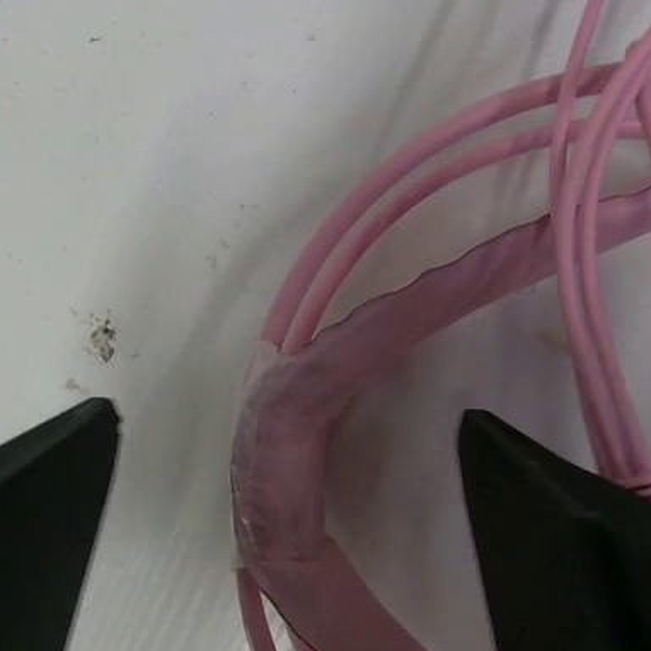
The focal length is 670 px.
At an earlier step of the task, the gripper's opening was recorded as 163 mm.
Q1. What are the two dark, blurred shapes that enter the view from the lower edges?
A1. The gripper's fingers

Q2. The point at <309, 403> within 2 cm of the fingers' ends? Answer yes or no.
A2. Yes.

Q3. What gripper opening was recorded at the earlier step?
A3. 163 mm

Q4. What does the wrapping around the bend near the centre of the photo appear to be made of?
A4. Translucent plastic or tape

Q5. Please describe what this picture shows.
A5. A bundle of pink cables or tubes, partly wrapped, lies in curves on a scuffed white surface between two dark gripper fingers.

